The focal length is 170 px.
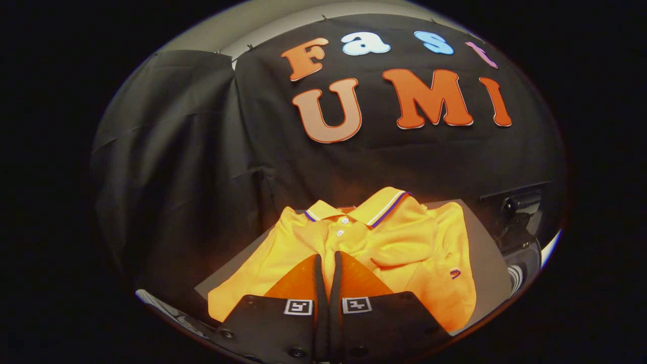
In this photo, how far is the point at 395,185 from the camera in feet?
2.34

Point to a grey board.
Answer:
(485, 243)

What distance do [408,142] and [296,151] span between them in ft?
1.82

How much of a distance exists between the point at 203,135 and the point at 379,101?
2.880 ft

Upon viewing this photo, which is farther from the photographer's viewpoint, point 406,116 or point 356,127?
point 356,127

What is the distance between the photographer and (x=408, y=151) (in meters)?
0.64

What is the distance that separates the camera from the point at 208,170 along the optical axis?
669mm

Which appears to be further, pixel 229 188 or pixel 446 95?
pixel 229 188

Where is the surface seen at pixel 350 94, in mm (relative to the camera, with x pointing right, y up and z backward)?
(103, 501, -642)

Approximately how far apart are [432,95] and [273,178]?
98.7 centimetres

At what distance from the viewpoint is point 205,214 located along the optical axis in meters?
0.64

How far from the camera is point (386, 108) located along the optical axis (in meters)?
0.61

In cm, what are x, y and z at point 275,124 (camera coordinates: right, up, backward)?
(-29.6, 41.0, -83.0)

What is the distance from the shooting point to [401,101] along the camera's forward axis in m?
0.57

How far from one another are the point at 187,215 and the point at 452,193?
124.4 cm

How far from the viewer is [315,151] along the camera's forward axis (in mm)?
798

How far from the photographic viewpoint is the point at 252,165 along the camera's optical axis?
88.8 cm

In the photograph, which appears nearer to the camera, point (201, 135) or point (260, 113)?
point (201, 135)
